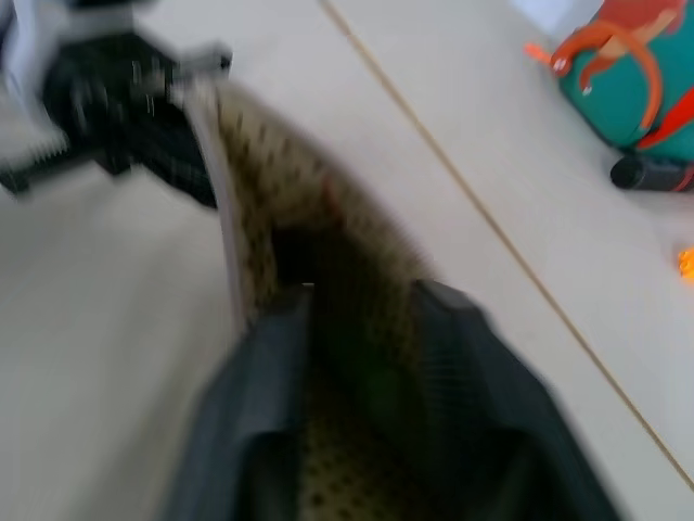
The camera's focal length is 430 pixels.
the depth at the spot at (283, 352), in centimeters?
Somewhere near 6.8 centimeters.
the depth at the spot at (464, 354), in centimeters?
Somewhere near 7.2 centimeters.
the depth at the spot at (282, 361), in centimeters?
Somewhere near 6.7 centimeters.
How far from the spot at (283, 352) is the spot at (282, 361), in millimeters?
Somewhere around 2 millimeters.
